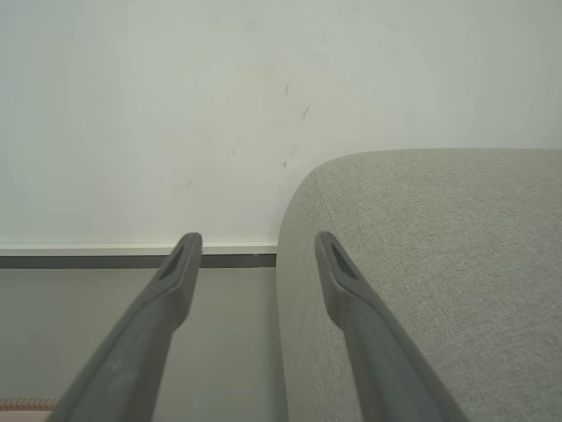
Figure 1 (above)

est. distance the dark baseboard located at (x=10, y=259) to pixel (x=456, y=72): 0.936 m
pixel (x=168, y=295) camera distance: 0.081 m
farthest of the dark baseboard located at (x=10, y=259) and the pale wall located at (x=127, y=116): The dark baseboard
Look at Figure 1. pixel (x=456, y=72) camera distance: 0.454 m
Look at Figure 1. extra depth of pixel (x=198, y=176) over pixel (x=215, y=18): 0.112 m
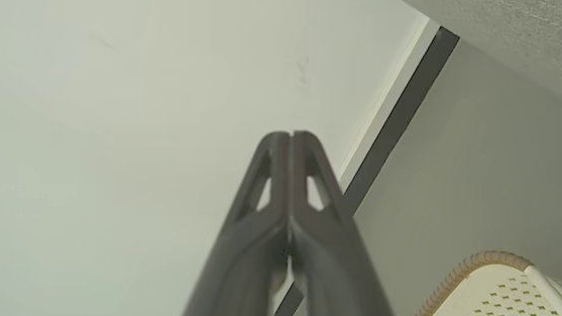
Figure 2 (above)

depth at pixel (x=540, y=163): 0.553 m
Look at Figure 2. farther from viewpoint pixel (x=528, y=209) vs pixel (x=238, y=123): Pixel (x=238, y=123)
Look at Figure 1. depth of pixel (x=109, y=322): 0.493 m
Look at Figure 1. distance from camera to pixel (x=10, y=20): 0.381 m
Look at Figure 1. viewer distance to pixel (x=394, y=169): 0.303 m
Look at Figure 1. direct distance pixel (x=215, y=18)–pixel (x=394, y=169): 0.321 m
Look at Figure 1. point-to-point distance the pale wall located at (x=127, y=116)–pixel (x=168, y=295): 0.468 m
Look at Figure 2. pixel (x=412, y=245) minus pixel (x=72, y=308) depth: -0.150 m
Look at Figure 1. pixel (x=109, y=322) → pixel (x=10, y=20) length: 0.497 m
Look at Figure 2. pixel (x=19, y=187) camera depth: 0.727 m
